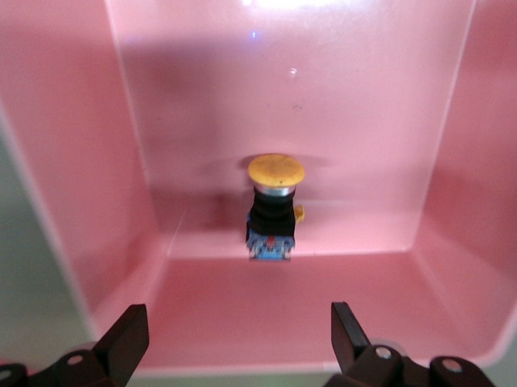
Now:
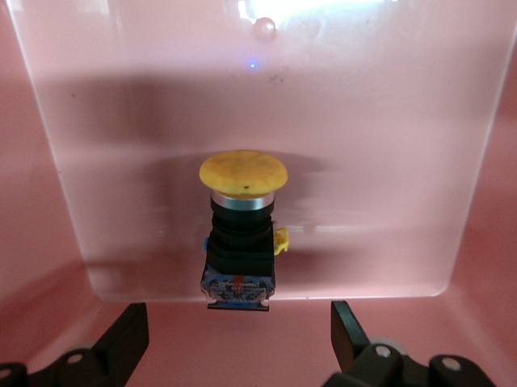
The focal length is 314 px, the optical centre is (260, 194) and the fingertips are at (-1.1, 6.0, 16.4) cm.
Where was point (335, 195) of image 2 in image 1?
[336, 182]
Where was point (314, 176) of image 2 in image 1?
[321, 170]
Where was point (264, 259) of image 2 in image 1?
[288, 226]
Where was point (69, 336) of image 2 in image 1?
[148, 282]
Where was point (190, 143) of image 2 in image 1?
[238, 149]
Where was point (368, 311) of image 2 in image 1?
[358, 263]
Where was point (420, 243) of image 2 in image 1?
[393, 214]
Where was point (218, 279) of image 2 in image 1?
[258, 238]
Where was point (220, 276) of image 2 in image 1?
[259, 237]
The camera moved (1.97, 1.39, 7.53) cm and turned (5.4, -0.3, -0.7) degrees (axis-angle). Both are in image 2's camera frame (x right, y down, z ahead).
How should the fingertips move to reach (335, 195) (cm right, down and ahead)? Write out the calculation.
Match in image 1: (336, 182)
Lens distortion: small
Corrected for the turn = (336, 182) rotated by (-5.4, 0.3, 0.7) degrees = (338, 213)
Parallax in y = 213 − 195 = 18 px
Pixels from centre = 213 − 194 = 19 px
Depth = (focal length × move down − pixels from centre × move ahead) / parallax = (314 × 1.39 − 19 × 7.53) / 18 = (436.46 − 143.07) / 18 = 293.39 / 18 = 16.3 cm
Right of the camera = (x − centre x) × depth / focal length = (335 − 260) × 16.3 / 314 = 3.9 cm
Down from the camera = (y − centre y) × depth / focal length = (195 − 194) × 16.3 / 314 = 0.1 cm
Offset = (right, down, depth) − fingertips = (3.9, 0.1, 16.3) − (-1.1, 6.0, 16.4) = (5.0, -5.9, -0.1) cm
If I closed now, would that point be between the fingertips? no
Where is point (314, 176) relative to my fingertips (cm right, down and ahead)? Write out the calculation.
Match in image 1: (321, 170)
Lens distortion: small
Corrected for the turn = (321, 170) rotated by (-5.4, 0.3, 0.7) degrees = (323, 200)
Parallax in y = 200 − 176 = 24 px
Pixels from centre = 200 − 194 = 6 px
Depth = (focal length × move down − pixels from centre × move ahead) / parallax = (314 × 1.39 − 6 × 7.53) / 24 = (436.46 − 45.18) / 24 = 391.28 / 24 = 16.3 cm
Right of the camera = (x − centre x) × depth / focal length = (314 − 260) × 16.3 / 314 = 2.8 cm
Down from the camera = (y − centre y) × depth / focal length = (176 − 194) × 16.3 / 314 = -0.9 cm
Offset = (right, down, depth) − fingertips = (2.8, -0.9, 16.3) − (-1.1, 6.0, 16.4) = (3.9, -6.9, -0.1) cm
If I closed now, would that point be between the fingertips? no
